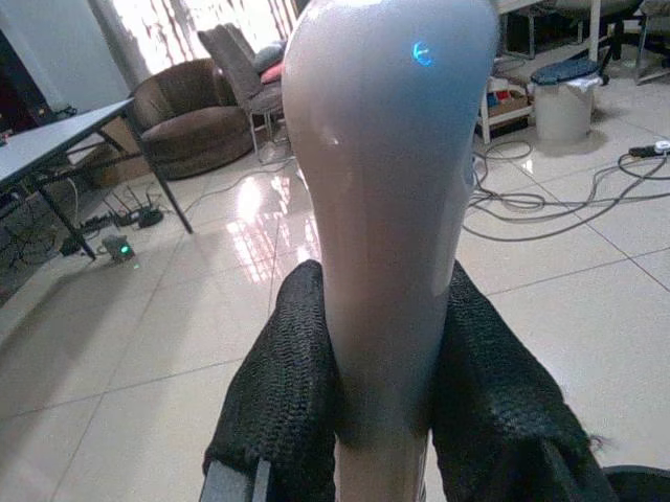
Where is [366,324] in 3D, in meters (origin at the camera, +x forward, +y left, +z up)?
(0.061, -0.004, -0.010)

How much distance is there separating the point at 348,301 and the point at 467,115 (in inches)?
1.21

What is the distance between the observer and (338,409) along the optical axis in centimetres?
7.0

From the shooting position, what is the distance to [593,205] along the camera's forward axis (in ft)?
3.875

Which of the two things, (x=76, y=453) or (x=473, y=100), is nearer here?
(x=473, y=100)

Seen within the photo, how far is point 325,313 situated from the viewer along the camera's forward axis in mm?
65

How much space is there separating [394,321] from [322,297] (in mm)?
13

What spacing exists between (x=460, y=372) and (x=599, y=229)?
1.233 meters

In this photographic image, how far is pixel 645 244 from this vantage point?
1.009 metres

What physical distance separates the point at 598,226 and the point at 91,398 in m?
1.423

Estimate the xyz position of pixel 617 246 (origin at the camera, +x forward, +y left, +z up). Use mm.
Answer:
(1032, -686, 19)

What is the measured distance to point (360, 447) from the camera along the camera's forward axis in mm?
75

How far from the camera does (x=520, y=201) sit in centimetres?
129.8

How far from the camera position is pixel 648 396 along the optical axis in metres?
0.741

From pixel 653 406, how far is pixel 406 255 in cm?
89.8

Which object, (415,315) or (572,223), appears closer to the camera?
(415,315)

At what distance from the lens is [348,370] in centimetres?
6.6

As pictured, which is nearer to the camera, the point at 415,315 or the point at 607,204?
the point at 415,315

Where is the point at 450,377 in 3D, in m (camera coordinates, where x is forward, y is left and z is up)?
(0.063, -0.017, -0.018)

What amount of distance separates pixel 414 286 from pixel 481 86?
3.0cm

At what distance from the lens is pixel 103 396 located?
111.3 cm
